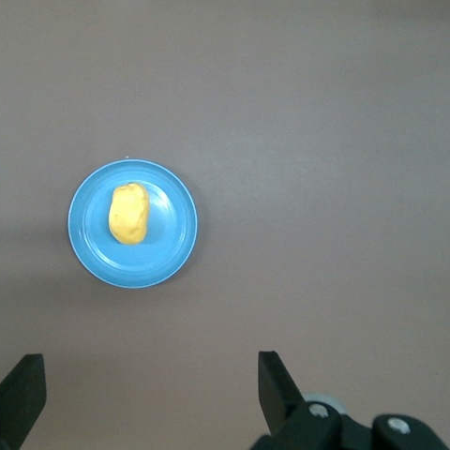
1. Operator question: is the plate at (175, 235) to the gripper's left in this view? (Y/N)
N
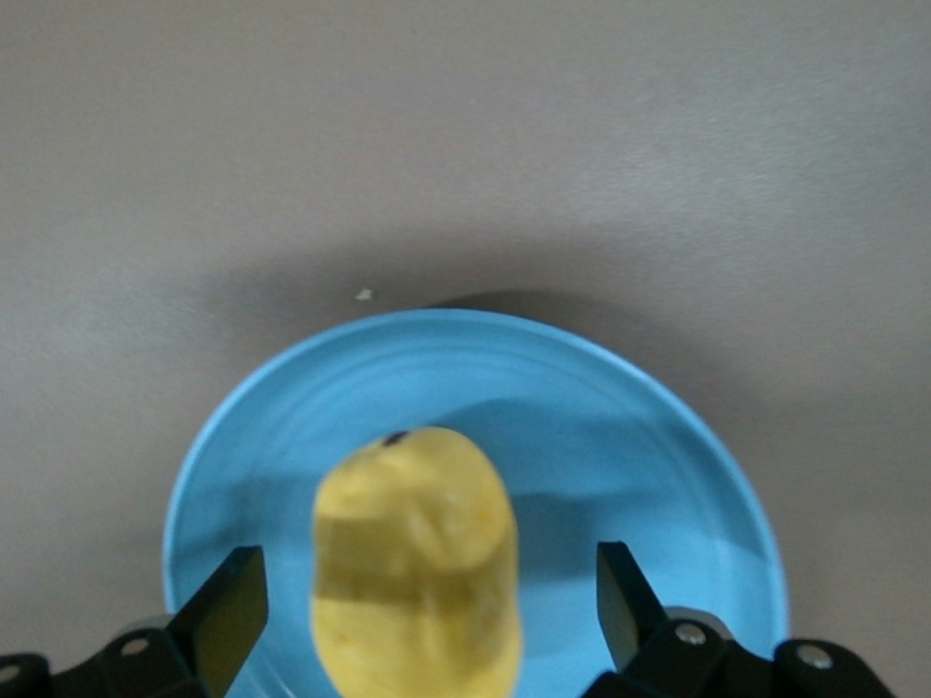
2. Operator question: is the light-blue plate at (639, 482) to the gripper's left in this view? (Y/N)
N
